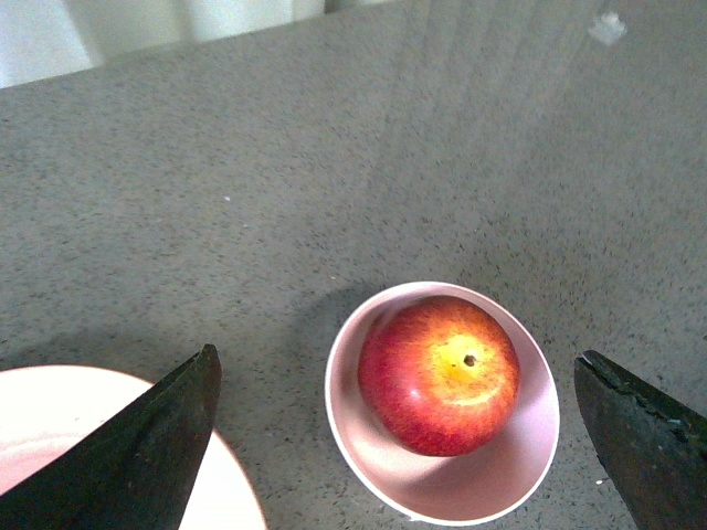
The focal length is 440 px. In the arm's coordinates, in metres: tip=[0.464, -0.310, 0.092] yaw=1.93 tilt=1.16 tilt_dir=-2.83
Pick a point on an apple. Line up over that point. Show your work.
Apple: pixel (438, 363)
Going straight down, the gripper lands at: (331, 490)
Offset right in the image ≈ 0.039 m
Offset up in the image ≈ 0.040 m
Image right, in the arm's axes = (cos(yaw), sin(yaw)) = (cos(1.93), sin(1.93)) = (-0.352, 0.936)
Image up, in the arm's axes = (-sin(yaw), cos(yaw)) = (-0.936, -0.352)
Move = offset right · image right + offset up · image up = 0.039 · (-0.352, 0.936) + 0.040 · (-0.936, -0.352) = (-0.051, 0.022) m
New position = tip + move = (0.464, -0.310) + (-0.051, 0.022) = (0.413, -0.288) m
Distance to move = √((-0.051)² + 0.022²) = 0.056 m
Lined up already (within 0.02 m)? 0.056 ≥ 0.02, so no
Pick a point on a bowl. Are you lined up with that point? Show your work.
Bowl: pixel (472, 488)
Going straight down, the gripper lands at: (331, 490)
Offset right in the image ≈ 0.068 m
Offset up in the image ≈ -0.001 m
Image right, in the arm's axes = (cos(yaw), sin(yaw)) = (cos(1.93), sin(1.93)) = (-0.352, 0.936)
Image up, in the arm's axes = (-sin(yaw), cos(yaw)) = (-0.936, -0.352)
Move = offset right · image right + offset up · image up = 0.068 · (-0.352, 0.936) + (-0.001) · (-0.936, -0.352) = (-0.023, 0.064) m
New position = tip + move = (0.464, -0.310) + (-0.023, 0.064) = (0.441, -0.246) m
Distance to move = √((-0.023)² + 0.064²) = 0.068 m
Lined up (within 0.02 m)? 0.068 ≥ 0.02, so no
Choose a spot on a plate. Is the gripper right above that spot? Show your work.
Plate: pixel (52, 405)
Going straight down, the gripper lands at: (331, 490)
Offset right in the image ≈ -0.142 m
Offset up in the image ≈ 0.030 m
Image right, in the arm's axes = (cos(yaw), sin(yaw)) = (cos(1.93), sin(1.93)) = (-0.352, 0.936)
Image up, in the arm's axes = (-sin(yaw), cos(yaw)) = (-0.936, -0.352)
Move = offset right · image right + offset up · image up = -0.142 · (-0.352, 0.936) + 0.030 · (-0.936, -0.352) = (0.022, -0.143) m
New position = tip + move = (0.464, -0.310) + (0.022, -0.143) = (0.486, -0.453) m
Distance to move = √(0.022² + (-0.143)²) = 0.145 m
Lined up (within 0.02 m)? 0.145 ≥ 0.02, so no
